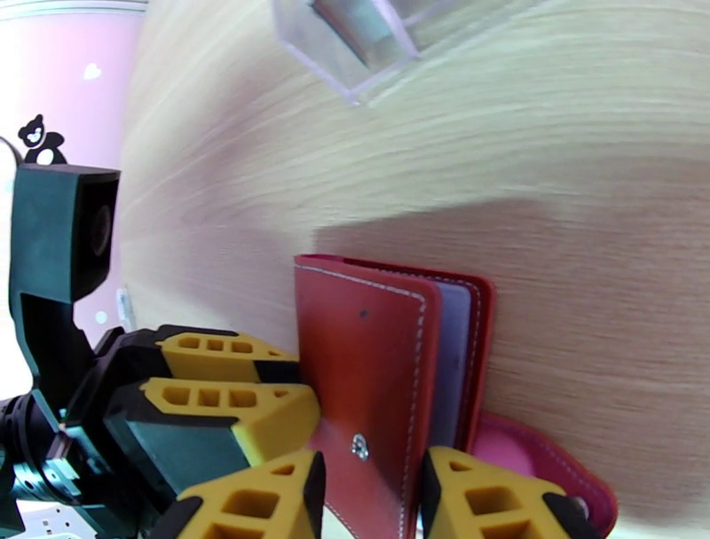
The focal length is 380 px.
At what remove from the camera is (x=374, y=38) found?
0.366ft

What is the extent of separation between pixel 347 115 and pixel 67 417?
149 mm

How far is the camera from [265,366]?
0.145 metres

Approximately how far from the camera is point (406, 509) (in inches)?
3.41

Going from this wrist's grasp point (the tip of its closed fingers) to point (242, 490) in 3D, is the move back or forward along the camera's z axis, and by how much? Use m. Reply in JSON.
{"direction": "back", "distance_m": 0.023}

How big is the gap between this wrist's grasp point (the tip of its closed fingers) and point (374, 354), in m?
0.030

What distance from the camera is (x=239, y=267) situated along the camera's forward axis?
7.73 inches

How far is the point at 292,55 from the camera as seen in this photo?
149 millimetres

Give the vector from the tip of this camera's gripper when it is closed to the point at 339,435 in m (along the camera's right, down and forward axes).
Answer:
(-0.012, 0.004, 0.028)

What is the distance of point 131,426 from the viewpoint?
0.090m

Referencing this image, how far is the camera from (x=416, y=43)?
0.105 metres

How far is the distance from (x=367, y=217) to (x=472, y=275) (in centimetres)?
4.4

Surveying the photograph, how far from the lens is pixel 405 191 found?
4.60 inches

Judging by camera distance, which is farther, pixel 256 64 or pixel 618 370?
pixel 256 64

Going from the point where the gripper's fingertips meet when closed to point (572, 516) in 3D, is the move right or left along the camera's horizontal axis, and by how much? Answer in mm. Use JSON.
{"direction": "right", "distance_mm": 37}

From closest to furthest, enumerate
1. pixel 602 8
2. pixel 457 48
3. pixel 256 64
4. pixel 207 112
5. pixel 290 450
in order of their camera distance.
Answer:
1. pixel 602 8
2. pixel 457 48
3. pixel 290 450
4. pixel 256 64
5. pixel 207 112

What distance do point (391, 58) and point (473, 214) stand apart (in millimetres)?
63

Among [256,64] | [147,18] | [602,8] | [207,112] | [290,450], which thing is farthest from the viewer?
[147,18]

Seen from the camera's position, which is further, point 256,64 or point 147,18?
point 147,18

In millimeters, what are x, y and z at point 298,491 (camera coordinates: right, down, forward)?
(-14, 44, 67)

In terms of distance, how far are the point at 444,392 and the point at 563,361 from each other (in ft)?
0.110

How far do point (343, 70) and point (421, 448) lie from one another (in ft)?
0.434

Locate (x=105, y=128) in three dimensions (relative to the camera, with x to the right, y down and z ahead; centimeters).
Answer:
(-45.2, -26.0, 47.4)

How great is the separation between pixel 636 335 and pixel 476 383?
0.046m

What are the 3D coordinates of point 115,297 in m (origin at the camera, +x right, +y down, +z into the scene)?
(-0.436, 0.032, 0.534)

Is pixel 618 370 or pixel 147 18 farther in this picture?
pixel 147 18

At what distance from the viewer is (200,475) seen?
3.95 inches
